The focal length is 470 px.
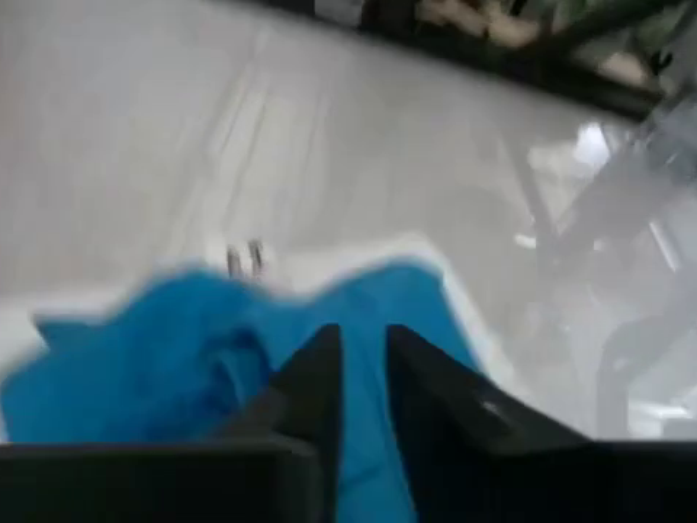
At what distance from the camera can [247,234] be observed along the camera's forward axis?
1.005 ft

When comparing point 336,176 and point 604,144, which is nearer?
point 336,176

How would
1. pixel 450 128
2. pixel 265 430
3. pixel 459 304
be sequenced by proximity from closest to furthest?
1. pixel 265 430
2. pixel 459 304
3. pixel 450 128

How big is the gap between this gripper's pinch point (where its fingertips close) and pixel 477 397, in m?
0.04

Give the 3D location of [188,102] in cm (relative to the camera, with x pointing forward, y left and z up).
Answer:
(38.1, 13.3, 13.1)

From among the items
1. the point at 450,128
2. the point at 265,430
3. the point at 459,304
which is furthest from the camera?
the point at 450,128

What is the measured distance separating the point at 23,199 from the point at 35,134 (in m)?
0.07

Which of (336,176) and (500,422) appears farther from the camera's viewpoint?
(336,176)

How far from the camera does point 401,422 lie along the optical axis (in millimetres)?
91

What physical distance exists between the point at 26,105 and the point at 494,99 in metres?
0.45

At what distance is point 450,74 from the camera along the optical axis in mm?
534

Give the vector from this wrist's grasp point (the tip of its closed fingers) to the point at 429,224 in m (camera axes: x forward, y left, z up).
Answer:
(0.254, -0.058, 0.048)

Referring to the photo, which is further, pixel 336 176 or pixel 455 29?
pixel 455 29

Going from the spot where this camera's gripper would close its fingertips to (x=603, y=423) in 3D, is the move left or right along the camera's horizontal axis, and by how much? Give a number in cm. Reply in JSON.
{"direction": "right", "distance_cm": 14.9}

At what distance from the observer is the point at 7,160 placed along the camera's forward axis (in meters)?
0.29

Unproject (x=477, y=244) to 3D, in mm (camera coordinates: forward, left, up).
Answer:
(363, -97, 13)

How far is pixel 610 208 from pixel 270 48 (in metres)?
0.36

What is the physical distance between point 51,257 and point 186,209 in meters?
0.09

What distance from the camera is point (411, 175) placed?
0.40 m

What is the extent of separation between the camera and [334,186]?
1.186ft

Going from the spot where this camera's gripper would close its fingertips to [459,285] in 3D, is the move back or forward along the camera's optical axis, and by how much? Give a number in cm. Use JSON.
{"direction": "forward", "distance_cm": 22.0}

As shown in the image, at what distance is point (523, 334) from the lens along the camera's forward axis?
31.7cm

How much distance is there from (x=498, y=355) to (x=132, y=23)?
0.43 meters

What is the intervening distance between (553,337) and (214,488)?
0.33 metres

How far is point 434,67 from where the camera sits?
0.54m

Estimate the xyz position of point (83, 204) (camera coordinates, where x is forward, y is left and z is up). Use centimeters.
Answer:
(28.6, 16.8, 3.6)

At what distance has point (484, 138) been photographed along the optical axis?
1.529 ft
